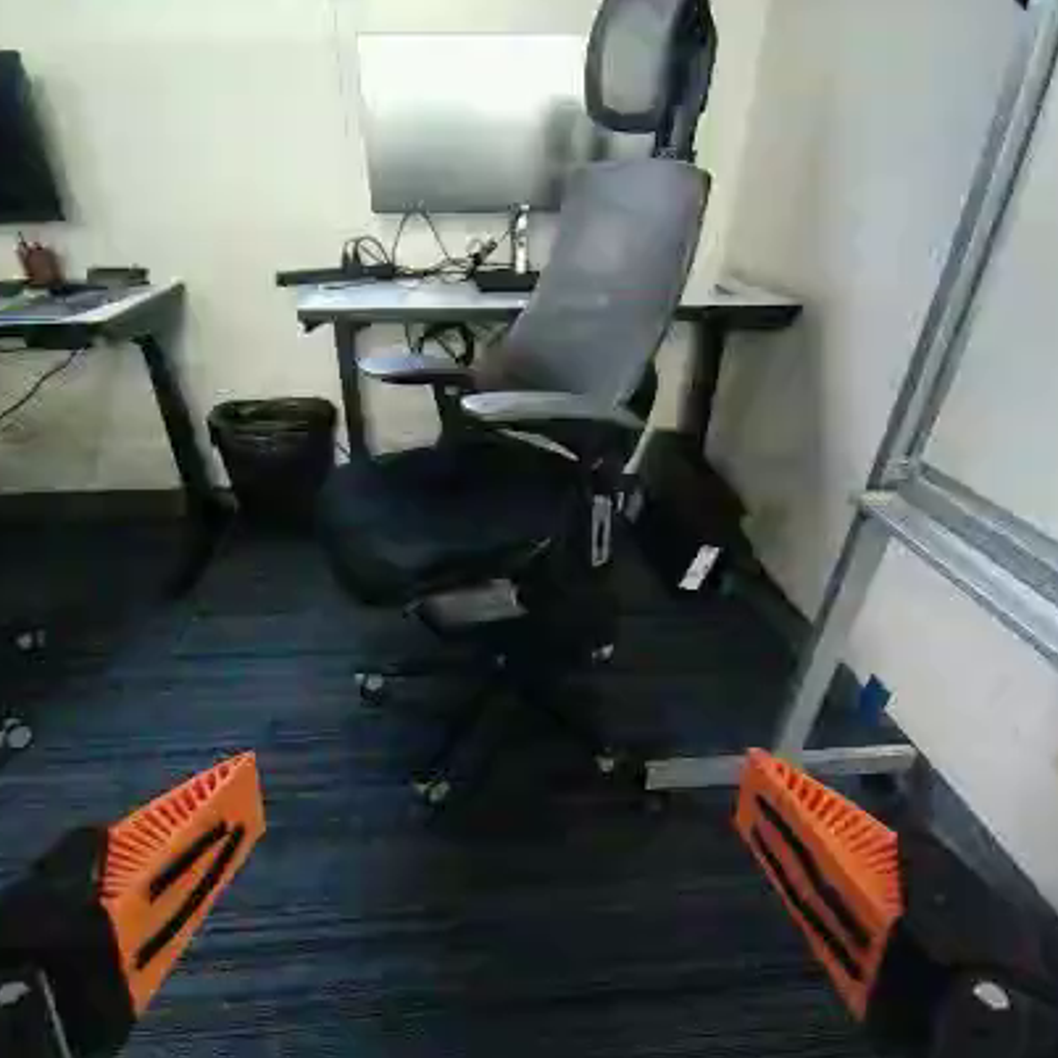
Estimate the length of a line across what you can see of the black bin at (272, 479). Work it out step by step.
True span ≈ 39.4 cm
Opposite edges: (272, 401), (272, 525)
Span in pixels = 525 − 401 = 124 px
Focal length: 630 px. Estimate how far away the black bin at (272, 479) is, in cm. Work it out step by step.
Depth = focal length × true span / span in pixels = 630 × 39.4 / 124 = 200.2 cm
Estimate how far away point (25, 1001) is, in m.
0.10
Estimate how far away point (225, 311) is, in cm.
190.9
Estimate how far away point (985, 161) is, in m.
0.67
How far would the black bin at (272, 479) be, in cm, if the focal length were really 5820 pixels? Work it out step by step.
Depth = focal length × true span / span in pixels = 5820 × 39.4 / 124 = 1849.3 cm
